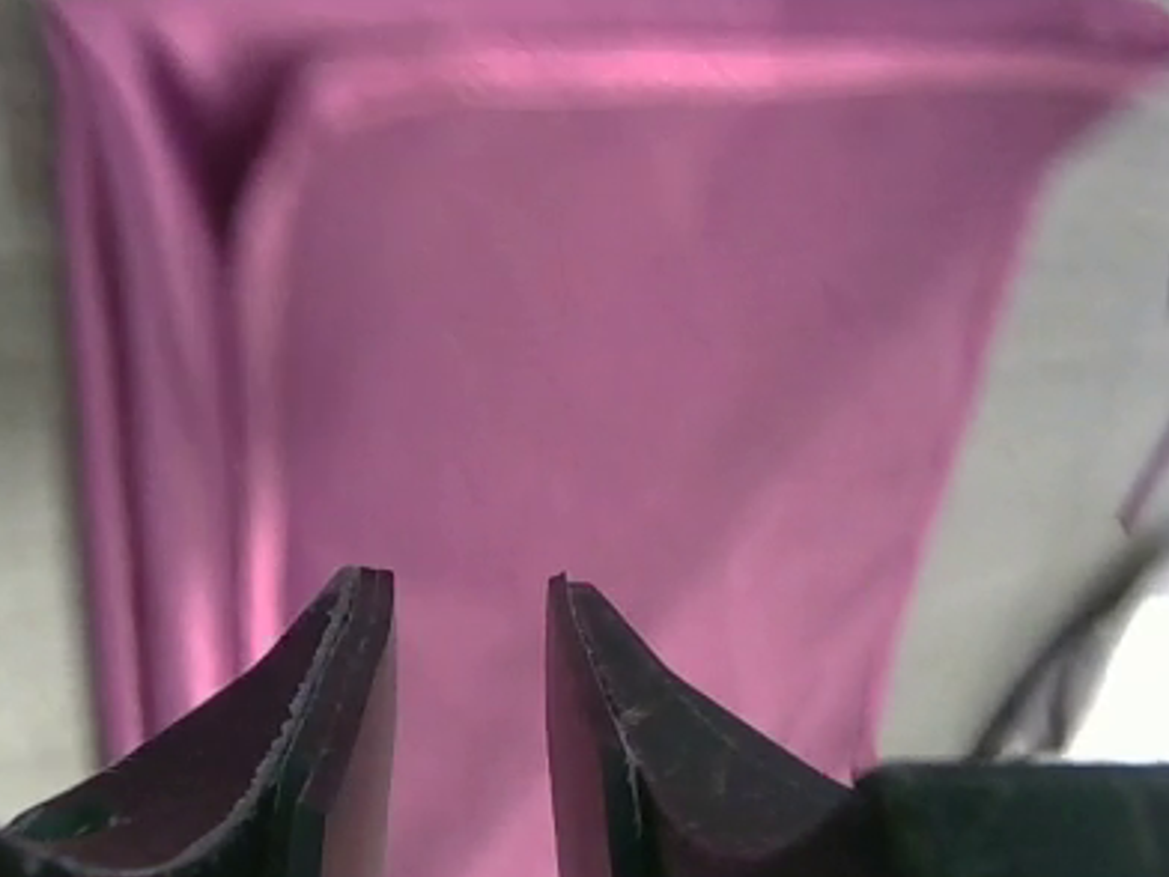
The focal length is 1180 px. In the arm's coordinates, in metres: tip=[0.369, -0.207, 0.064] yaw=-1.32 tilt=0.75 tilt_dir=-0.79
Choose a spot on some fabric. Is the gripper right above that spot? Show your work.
Fabric: at (499, 281)
Spot straight below the gripper: (290, 461)
Gap right in the image ~ 0.042 m
Gap up in the image ~ 0.018 m
Image right, in the arm's axes = (cos(yaw), sin(yaw)) = (cos(-1.32), sin(-1.32)) = (0.248, -0.969)
Image up, in the arm's axes = (-sin(yaw), cos(yaw)) = (0.969, 0.248)
Move = gap right * image right + gap up * image up = 0.042 * (0.248, -0.969) + 0.018 * (0.969, 0.248) = (0.028, -0.036) m
Target = tip + move = (0.369, -0.207) + (0.028, -0.036) = (0.397, -0.243) m
Distance to move = sqrt(0.028**2 + (-0.036)**2) = 0.046 m
Lined up (within 0.02 m)? 0.046 >= 0.02, so no
